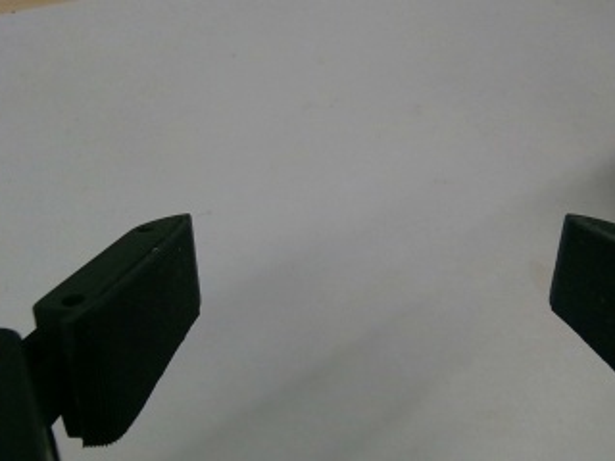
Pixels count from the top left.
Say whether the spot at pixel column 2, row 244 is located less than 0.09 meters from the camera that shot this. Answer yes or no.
no
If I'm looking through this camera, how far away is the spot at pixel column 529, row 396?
From the lens, the spot at pixel column 529, row 396 is about 19 centimeters away.
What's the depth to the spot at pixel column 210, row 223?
Measured from the camera, the spot at pixel column 210, row 223 is 23 centimeters away.
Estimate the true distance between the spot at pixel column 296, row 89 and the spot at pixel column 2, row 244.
The distance from the spot at pixel column 296, row 89 to the spot at pixel column 2, row 244 is 19 centimeters.
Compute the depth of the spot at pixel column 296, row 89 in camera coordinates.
Seen from the camera, the spot at pixel column 296, row 89 lies at a depth of 29 centimeters.
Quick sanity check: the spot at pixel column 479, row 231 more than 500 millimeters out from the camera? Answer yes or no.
no
